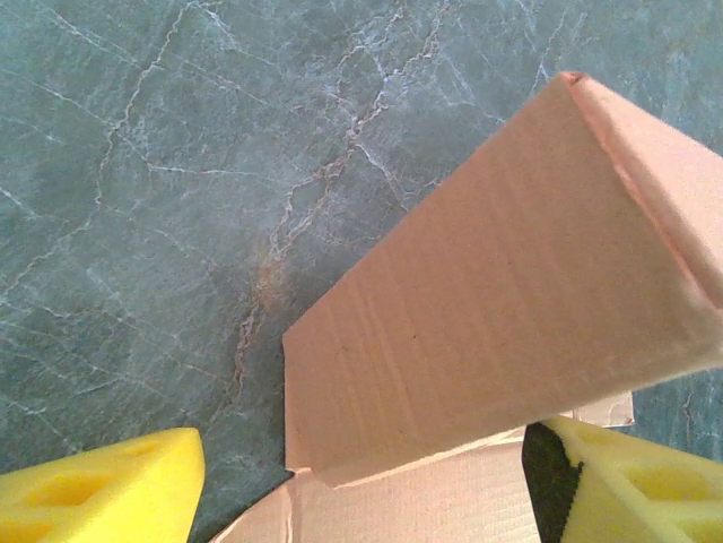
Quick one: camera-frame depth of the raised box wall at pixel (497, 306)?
6.9 cm
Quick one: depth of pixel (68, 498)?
6.7 cm
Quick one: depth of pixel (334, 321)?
10.8 cm
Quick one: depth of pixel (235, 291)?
12.9 cm
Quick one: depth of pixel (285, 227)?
14.0 cm
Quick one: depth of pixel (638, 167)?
5.6 cm
